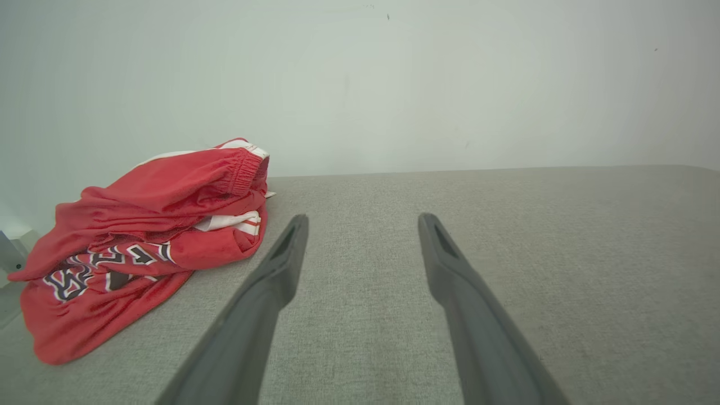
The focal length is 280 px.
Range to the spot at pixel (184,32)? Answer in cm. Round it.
51 centimeters

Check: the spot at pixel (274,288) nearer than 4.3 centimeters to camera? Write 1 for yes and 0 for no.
0

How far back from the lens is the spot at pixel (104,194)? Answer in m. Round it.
0.23 meters

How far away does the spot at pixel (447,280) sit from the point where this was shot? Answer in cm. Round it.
9 centimeters

